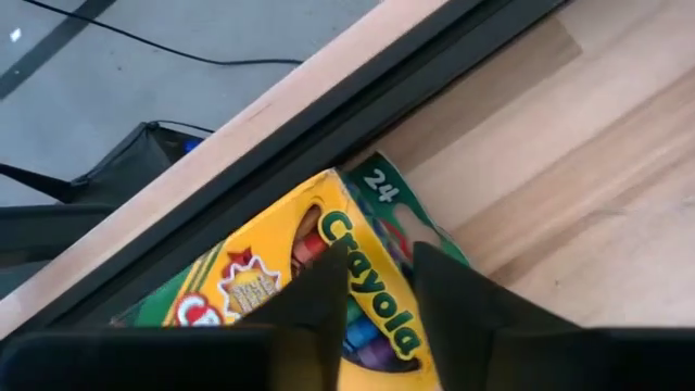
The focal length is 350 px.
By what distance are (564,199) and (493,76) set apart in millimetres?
48

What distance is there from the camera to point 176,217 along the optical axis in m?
0.125

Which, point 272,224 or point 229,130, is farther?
point 229,130

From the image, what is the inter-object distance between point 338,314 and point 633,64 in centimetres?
12.3

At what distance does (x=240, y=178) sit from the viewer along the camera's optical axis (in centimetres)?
11.9

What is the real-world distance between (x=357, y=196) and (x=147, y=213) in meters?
0.082

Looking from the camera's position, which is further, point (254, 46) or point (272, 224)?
point (254, 46)

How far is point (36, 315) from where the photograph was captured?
138 mm

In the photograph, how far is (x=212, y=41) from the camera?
3.154 ft

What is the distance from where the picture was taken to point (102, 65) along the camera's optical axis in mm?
1009

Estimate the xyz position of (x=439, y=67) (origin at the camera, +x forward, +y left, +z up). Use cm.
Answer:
(10.9, -2.8, 4.1)

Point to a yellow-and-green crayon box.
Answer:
(294,273)

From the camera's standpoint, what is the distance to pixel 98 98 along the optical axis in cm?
101.0

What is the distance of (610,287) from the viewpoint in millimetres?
115

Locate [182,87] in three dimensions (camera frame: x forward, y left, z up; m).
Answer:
(0.961, 0.460, 0.306)

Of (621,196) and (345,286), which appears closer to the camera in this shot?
(345,286)

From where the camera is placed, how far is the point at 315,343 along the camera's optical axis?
2.29 inches

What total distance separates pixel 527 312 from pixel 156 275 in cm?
12.1
